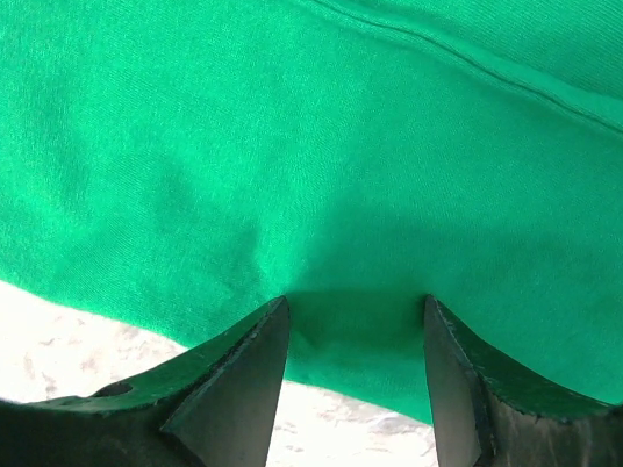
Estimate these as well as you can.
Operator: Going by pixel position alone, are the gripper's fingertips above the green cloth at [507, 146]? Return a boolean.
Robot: false
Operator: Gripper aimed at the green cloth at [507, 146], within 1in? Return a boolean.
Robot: false
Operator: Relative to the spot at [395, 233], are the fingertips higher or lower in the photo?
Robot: lower
